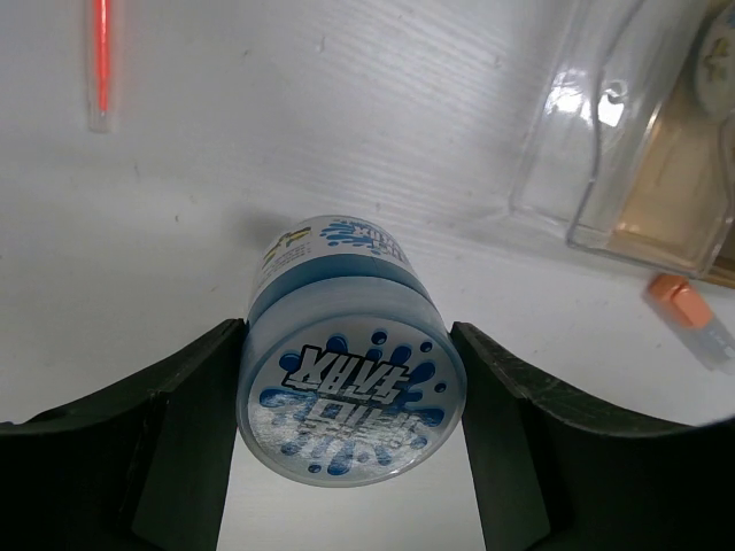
Query: Give me the range from the camera to pixel column 556, row 210. Use inches. Return JSON.
Result: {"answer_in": 10.3}
Query: I want to know how far pixel column 349, row 248 is from the camera. Use inches. Return JSON.
Result: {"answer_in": 5.6}
Query: Say whether pixel column 137, row 519 is located less than 5.9 inches from the camera that shot this. Return JSON.
Result: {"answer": true}
Query: Distance of pixel column 114, row 76 relative to pixel column 411, row 408? Use inches. Return JSON.
Result: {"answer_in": 7.0}
Query: Depth to pixel column 69, row 522, please. Use inches. Return JSON.
Result: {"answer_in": 2.5}
Query: What is the depth value of pixel column 114, row 76? Use inches. Return JSON.
Result: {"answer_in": 7.3}
Query: From pixel column 69, row 522, how far is pixel column 137, row 519? Use inches. Return JSON.
Result: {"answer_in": 0.6}
